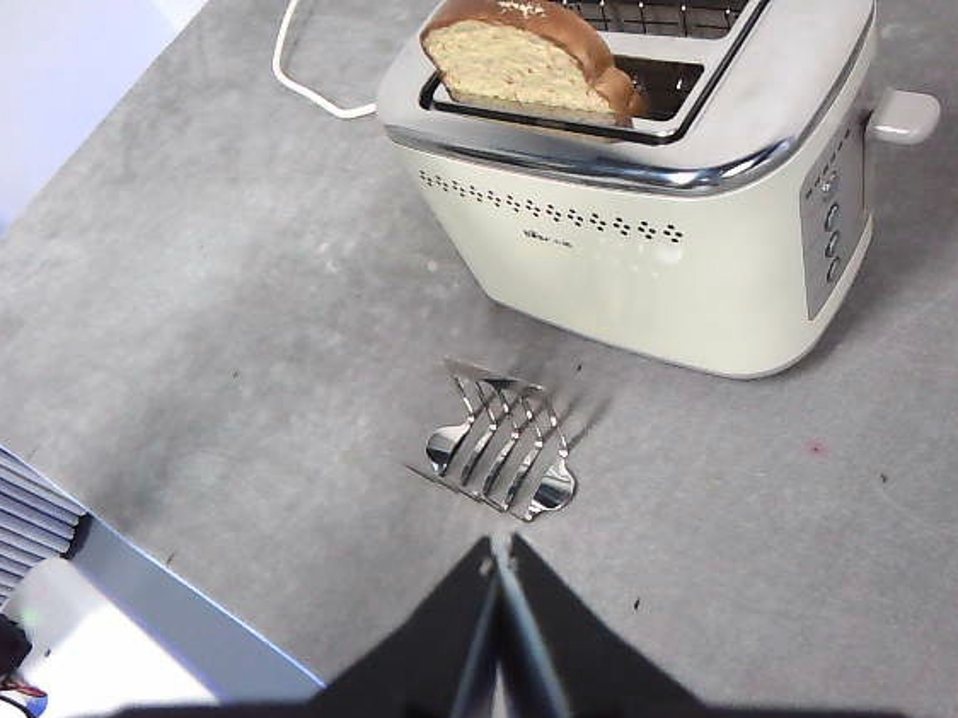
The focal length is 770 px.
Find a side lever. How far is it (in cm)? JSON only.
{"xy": [906, 115], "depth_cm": 35.6}
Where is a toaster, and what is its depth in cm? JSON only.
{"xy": [658, 256], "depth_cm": 38.0}
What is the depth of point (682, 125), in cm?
34.1
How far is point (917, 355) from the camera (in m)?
0.44
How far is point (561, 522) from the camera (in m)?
0.47
